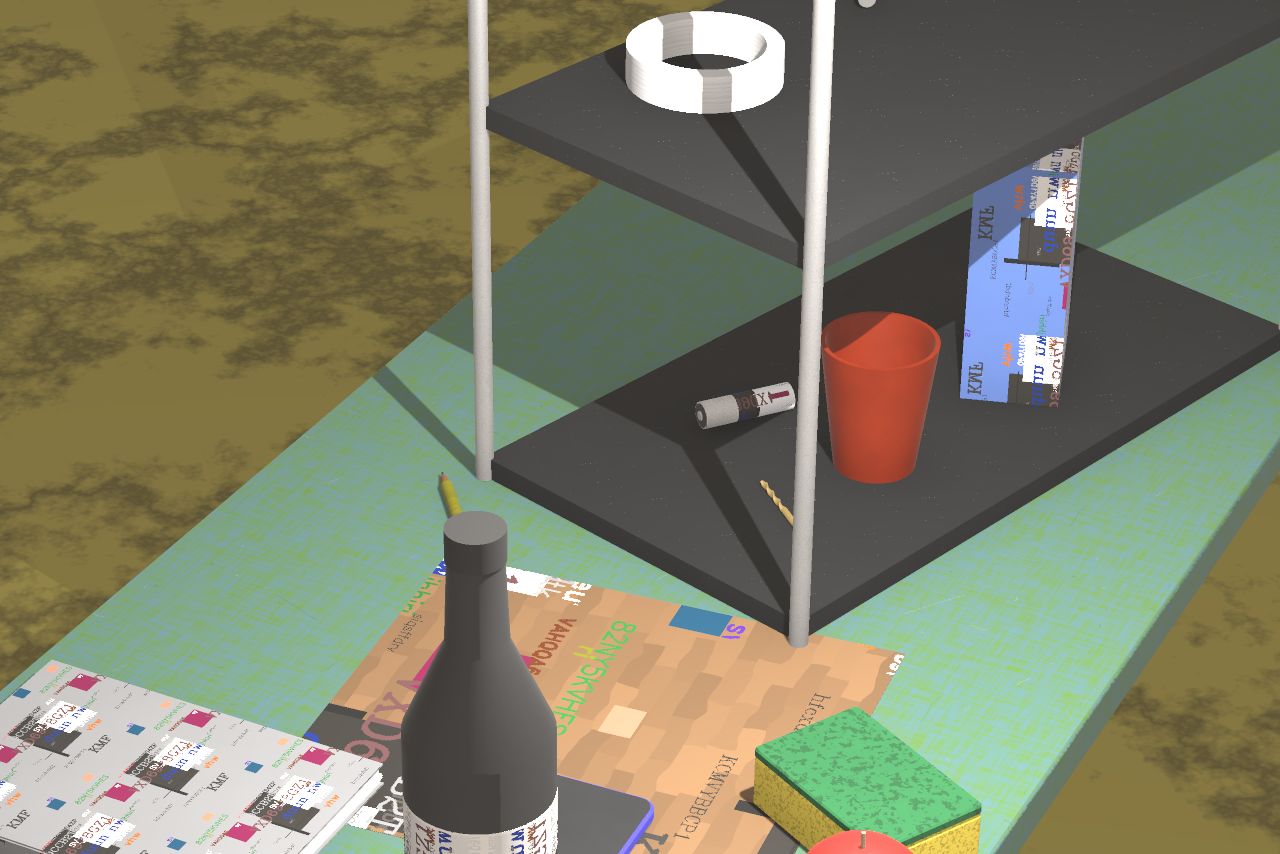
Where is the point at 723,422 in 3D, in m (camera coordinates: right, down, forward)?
(0.055, -0.003, 2.238)

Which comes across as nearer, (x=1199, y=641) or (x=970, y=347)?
(x=970, y=347)

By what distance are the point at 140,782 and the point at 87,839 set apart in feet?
0.185

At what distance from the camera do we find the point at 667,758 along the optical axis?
1.954 m

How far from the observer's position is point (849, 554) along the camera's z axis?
211.3cm

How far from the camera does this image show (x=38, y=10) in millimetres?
4832

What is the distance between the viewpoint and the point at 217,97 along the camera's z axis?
459.2cm

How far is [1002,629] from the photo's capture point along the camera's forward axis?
2070 mm

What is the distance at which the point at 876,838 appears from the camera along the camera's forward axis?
178.3cm

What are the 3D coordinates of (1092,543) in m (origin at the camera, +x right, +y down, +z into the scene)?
(0.285, 0.073, 2.154)

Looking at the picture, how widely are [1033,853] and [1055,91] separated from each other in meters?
1.253

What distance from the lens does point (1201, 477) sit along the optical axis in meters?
2.224

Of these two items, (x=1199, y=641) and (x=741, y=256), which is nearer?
(x=741, y=256)

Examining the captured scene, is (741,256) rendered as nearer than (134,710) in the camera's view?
No

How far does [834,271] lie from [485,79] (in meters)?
0.470

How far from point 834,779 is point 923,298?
60.4cm

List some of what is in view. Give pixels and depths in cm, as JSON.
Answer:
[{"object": "box", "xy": [1021, 282], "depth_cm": 222.6}, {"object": "bottle", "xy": [478, 718], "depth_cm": 162.5}]

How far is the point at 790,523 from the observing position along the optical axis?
2.140m
